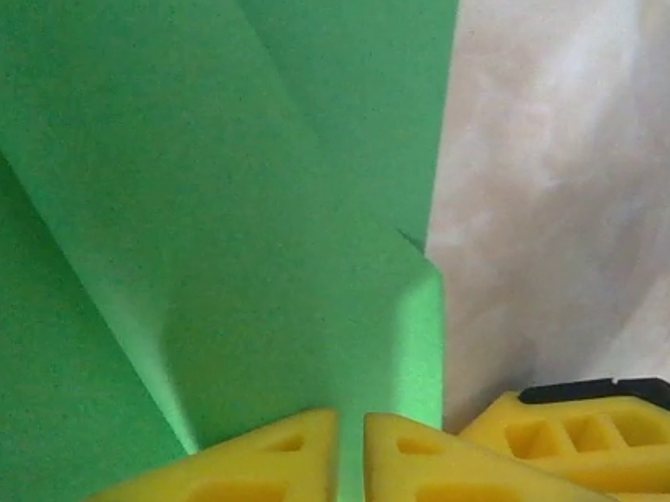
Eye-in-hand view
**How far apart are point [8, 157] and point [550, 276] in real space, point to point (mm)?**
123 millimetres

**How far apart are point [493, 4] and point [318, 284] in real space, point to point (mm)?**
56 millimetres

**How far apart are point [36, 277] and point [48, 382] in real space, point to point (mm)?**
13 millimetres

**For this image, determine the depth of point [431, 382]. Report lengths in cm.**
11.9 centimetres

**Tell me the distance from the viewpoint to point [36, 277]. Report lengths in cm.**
7.1 centimetres

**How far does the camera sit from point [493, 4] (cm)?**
10.5 centimetres

